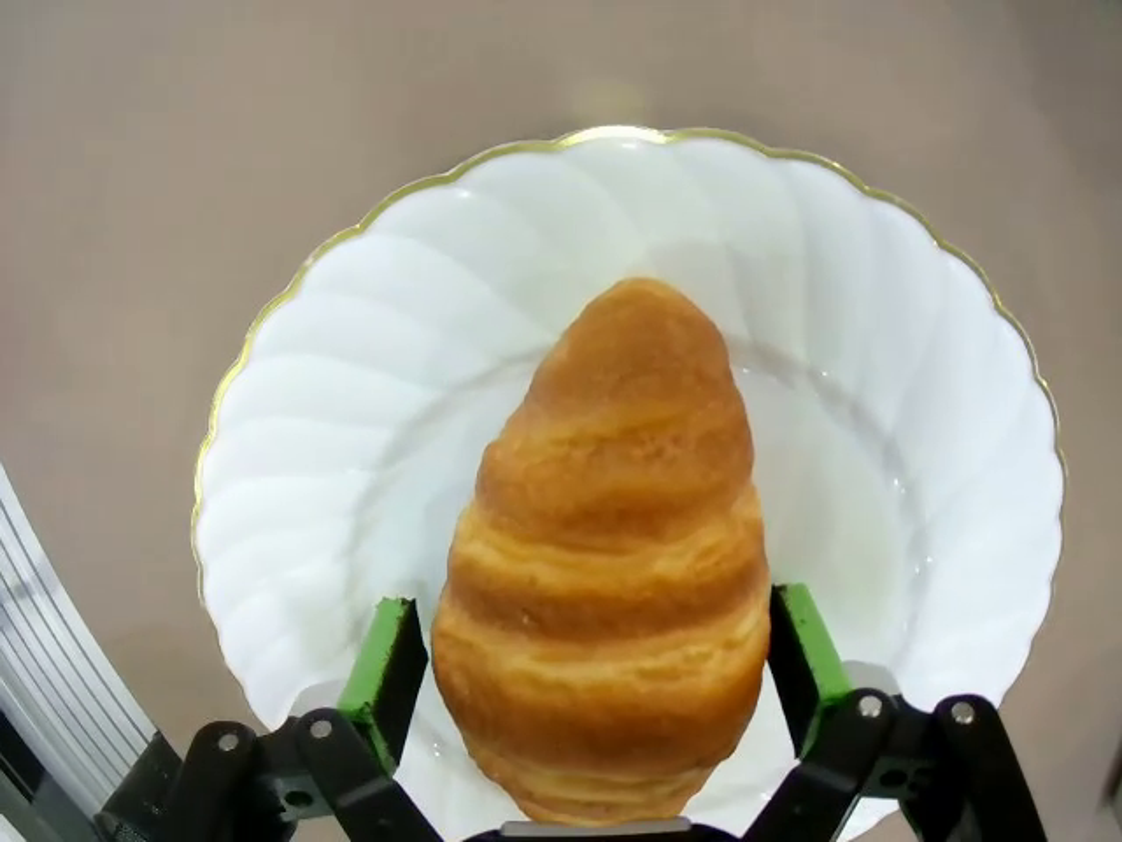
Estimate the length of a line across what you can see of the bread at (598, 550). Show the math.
Physical size ≈ 5.9 cm
Endpoints: (457, 522), (770, 585)
Size in the image = sqrt((770 - 457)^2 + (585 - 522)^2) = 319 px
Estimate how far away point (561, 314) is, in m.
0.121
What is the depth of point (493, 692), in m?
0.106
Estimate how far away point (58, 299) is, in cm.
13.5
